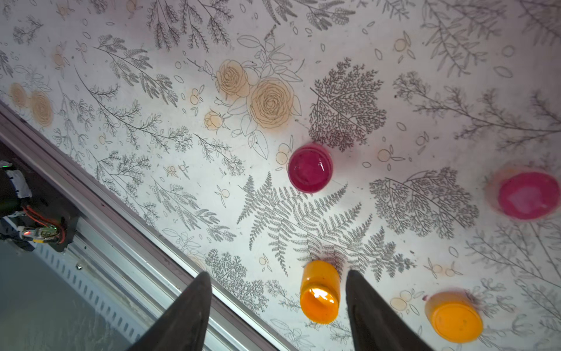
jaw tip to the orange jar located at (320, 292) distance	3.0 in
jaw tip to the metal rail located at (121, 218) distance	8.5 in
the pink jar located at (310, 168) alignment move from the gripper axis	right 0.8 in and up 1.2 in
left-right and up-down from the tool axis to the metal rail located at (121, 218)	left 6.9 in and down 2.1 in
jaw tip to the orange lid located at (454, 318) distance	6.3 in
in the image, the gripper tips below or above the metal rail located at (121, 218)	below
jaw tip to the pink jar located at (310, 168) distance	2.7 in
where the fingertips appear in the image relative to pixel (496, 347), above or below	above
